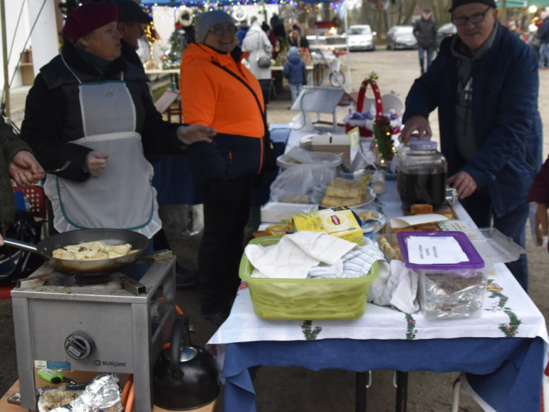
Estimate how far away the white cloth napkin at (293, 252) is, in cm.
168.2
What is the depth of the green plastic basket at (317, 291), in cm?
157.2
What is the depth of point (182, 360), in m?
1.573
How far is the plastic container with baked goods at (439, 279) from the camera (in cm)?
160.4
